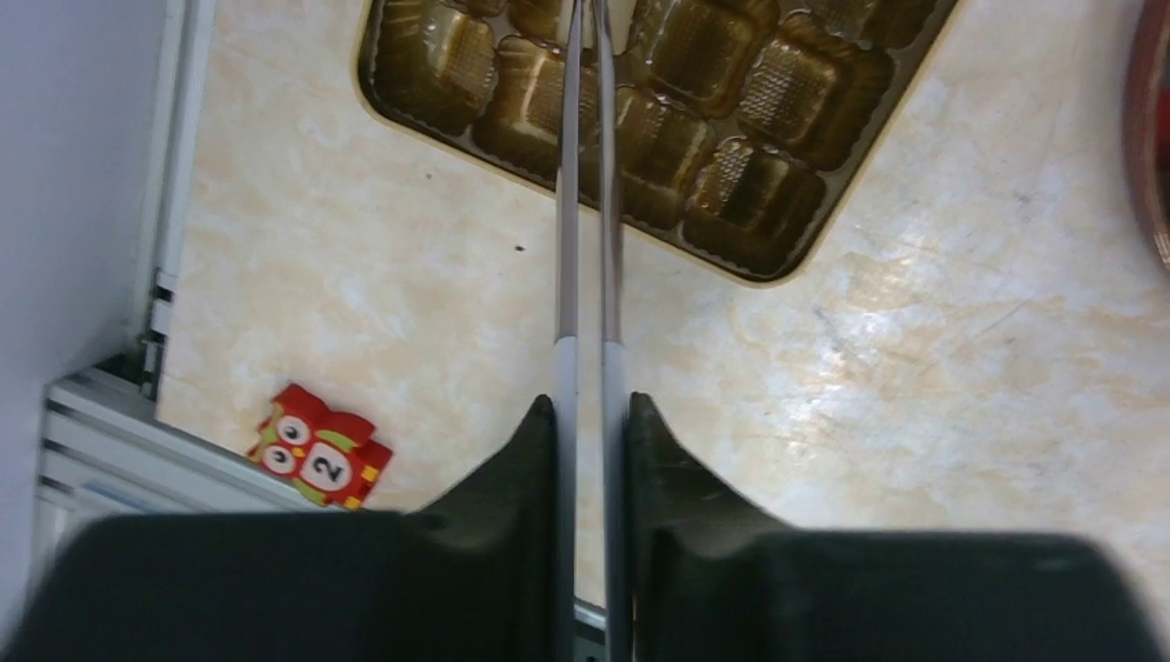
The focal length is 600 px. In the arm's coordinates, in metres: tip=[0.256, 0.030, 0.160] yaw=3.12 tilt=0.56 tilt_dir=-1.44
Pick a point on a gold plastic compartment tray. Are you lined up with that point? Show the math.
Gold plastic compartment tray: pixel (766, 82)
Spot straight below the gripper: (623, 277)
Offset right in the image ≈ 0.056 m
Offset up in the image ≈ 0.086 m
Image right, in the arm's axes = (cos(yaw), sin(yaw)) = (cos(3.12), sin(3.12)) = (-1.000, 0.022)
Image up, in the arm's axes = (-sin(yaw), cos(yaw)) = (-0.022, -1.000)
Move = offset right * image right + offset up * image up = 0.056 * (-1.000, 0.022) + 0.086 * (-0.022, -1.000) = (-0.058, -0.085) m
Target = tip + move = (0.256, 0.030) + (-0.058, -0.085) = (0.198, -0.055) m
Length of the move = sqrt((-0.058)^2 + (-0.085)^2) = 0.103 m
Lined up (within 0.02 m)? 0.103 >= 0.02, so no
